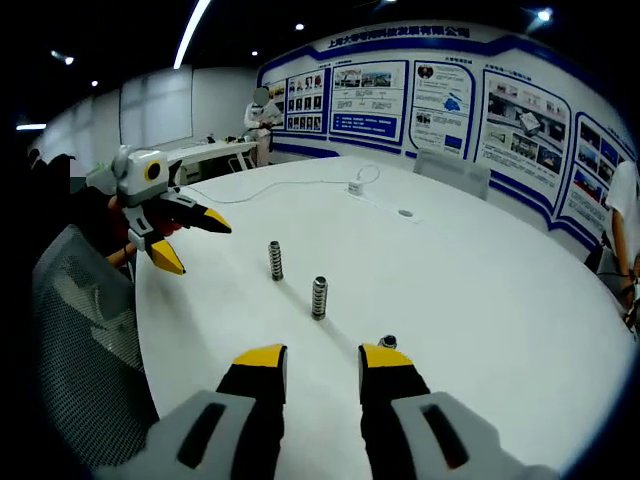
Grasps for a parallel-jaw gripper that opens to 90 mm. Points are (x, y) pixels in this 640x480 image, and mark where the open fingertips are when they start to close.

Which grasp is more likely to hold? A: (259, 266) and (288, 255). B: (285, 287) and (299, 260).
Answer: A

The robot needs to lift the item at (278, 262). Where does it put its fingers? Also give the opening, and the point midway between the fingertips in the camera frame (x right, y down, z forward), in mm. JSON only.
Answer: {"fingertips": [[258, 258], [293, 265]], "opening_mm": 53, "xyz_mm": [-65, 20, 281]}

